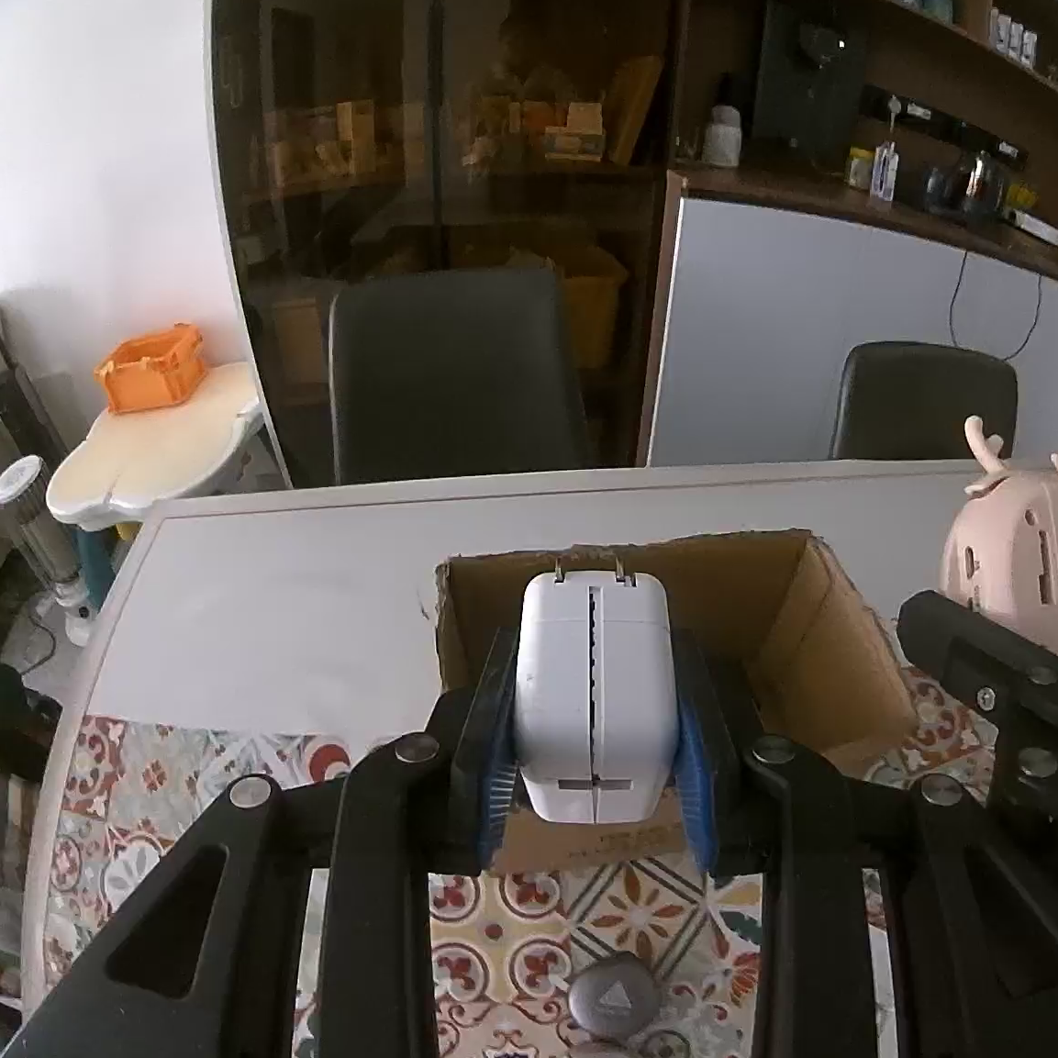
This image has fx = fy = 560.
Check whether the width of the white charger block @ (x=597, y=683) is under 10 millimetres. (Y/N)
N.

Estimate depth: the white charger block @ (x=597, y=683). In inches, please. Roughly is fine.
4 inches.

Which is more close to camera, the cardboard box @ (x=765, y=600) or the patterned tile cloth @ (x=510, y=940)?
The patterned tile cloth.

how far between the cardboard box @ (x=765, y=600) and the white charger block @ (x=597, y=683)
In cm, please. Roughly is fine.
30 centimetres.

